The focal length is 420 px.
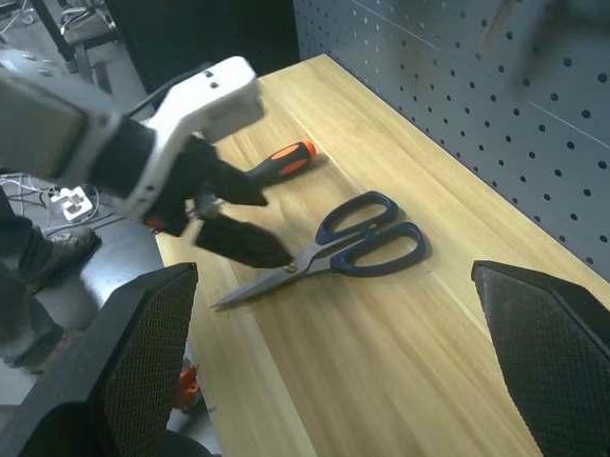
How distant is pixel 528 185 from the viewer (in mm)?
380

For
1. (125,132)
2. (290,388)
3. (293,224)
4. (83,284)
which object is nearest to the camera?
(125,132)

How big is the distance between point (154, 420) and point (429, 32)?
0.428 m

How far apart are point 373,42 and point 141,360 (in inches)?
20.74

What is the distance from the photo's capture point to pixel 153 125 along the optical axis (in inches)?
10.45

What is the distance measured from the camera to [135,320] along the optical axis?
0.233ft

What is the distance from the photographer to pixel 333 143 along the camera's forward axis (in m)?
0.490

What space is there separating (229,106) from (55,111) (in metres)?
0.099

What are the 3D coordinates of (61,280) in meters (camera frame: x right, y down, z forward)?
(-0.679, 0.146, 1.130)

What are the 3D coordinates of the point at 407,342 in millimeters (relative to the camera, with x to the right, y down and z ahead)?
(80, 90, 326)

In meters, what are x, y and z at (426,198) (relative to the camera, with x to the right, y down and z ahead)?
(0.120, -0.030, 0.416)

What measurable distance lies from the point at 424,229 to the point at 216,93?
0.752 ft

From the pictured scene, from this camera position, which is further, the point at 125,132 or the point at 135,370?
the point at 125,132

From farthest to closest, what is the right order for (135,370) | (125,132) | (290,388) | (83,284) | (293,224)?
(83,284)
(293,224)
(290,388)
(125,132)
(135,370)

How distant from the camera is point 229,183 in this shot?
31.3 cm

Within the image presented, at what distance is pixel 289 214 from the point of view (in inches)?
16.82

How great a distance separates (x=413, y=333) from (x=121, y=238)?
3.584ft

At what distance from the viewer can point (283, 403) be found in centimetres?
30.7

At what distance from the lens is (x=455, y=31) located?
371 mm

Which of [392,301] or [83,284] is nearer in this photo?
[392,301]

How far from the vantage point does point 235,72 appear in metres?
0.270

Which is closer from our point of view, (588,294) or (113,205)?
(588,294)

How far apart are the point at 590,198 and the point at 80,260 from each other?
1.222 m
